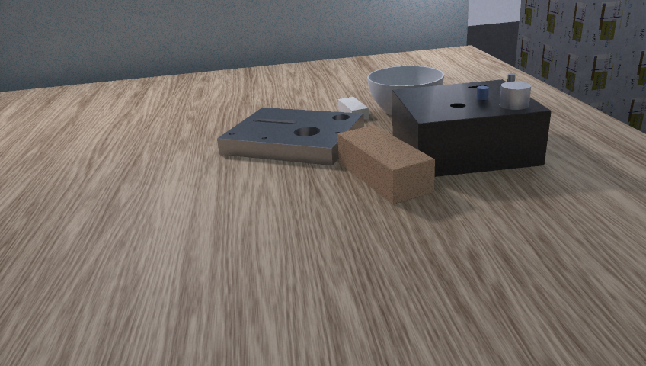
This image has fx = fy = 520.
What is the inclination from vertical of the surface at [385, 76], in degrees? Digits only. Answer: 11
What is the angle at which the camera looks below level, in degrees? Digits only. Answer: 26
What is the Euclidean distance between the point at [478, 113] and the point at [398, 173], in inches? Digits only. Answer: 4.9
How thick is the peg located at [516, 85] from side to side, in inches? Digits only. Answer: 1.2
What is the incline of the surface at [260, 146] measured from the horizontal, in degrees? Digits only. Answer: 89
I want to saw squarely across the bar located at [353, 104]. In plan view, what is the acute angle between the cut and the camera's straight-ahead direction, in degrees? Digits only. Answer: 73
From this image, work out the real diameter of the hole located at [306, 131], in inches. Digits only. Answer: 1.4
